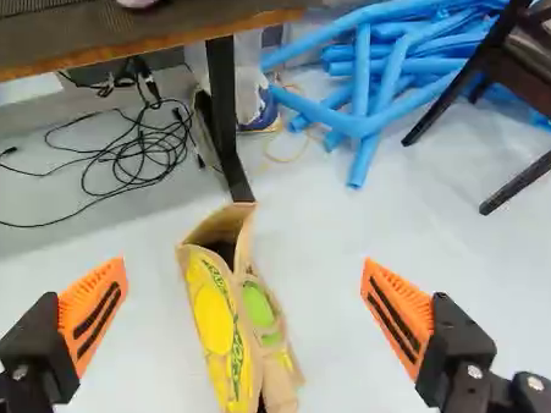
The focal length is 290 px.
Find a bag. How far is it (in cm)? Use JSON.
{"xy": [255, 376], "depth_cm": 51.2}
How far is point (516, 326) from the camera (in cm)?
81.6
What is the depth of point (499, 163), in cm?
110.0
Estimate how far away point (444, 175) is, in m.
1.065
